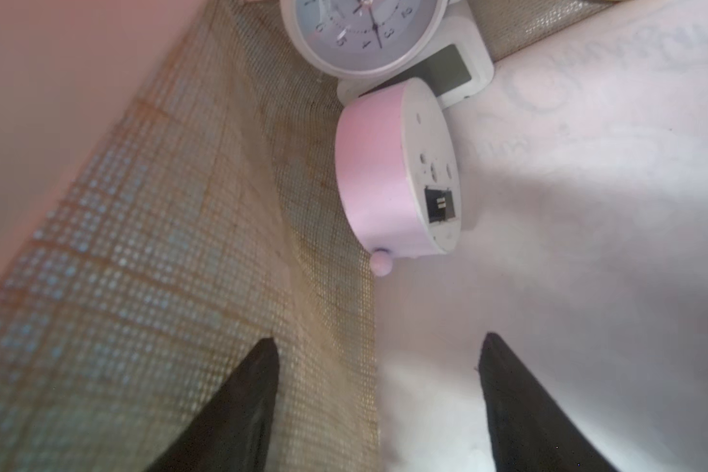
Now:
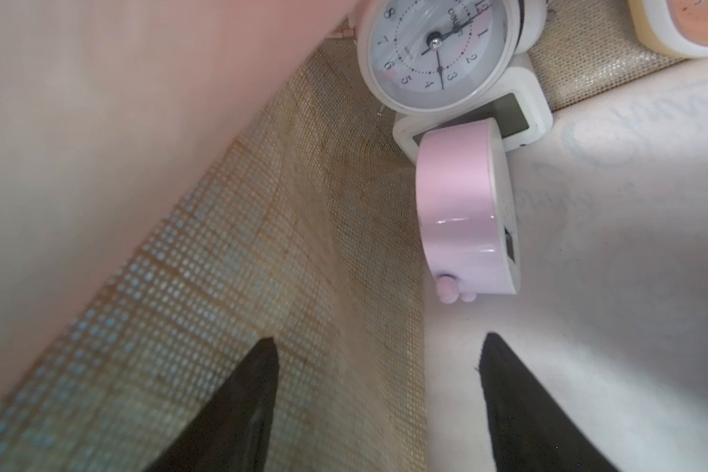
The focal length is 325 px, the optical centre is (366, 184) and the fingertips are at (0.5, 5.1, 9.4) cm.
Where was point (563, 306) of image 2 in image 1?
[501, 248]
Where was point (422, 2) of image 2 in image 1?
out of view
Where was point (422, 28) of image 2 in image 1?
out of view
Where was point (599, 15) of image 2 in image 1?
out of view
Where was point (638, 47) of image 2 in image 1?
out of view
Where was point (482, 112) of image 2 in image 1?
[421, 68]
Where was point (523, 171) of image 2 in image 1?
[468, 122]
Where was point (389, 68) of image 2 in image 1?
[320, 30]
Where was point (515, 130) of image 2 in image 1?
[458, 83]
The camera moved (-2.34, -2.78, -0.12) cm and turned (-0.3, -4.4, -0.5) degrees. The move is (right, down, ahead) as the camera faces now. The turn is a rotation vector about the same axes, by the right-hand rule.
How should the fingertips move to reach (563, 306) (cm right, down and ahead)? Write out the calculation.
Same point in image 1: (501, 248)
Lens distortion: small
With the camera's turn undone = (501, 248) rotated by (0.3, 4.4, 0.5) degrees = (531, 250)
Shift in y = 250 - 306 = -56 px
Pixels from centre = 250 - 184 = 66 px
Depth = (focal length * move down - pixels from centre * move ahead) / shift = (325 * (-2.78) - 66 * (-0.12)) / (-56) = (-903.5 - (-7.92)) / (-56) = -895.58 / (-56) = 16.0 cm
Right of the camera ~ 9.7 cm
Down from the camera ~ 5.6 cm
Offset = (right, down, depth) - fingertips = (9.7, 5.6, 16.0) - (0.5, 5.1, 9.4) = (9.2, 0.5, 6.6) cm
Would the fingertips close on that exact spot? no
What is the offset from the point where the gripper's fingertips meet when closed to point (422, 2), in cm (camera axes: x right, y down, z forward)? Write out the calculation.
Same point in image 1: out of view, so can't triangulate
Depth by eye ~ 14.8 cm
Right of the camera ~ 2.6 cm
Down from the camera ~ -7.7 cm
Offset = (right, down, depth) - fingertips = (2.6, -7.7, 14.8) - (0.5, 5.1, 9.4) = (2.1, -12.8, 5.4) cm
Would the fingertips close on that exact spot? no
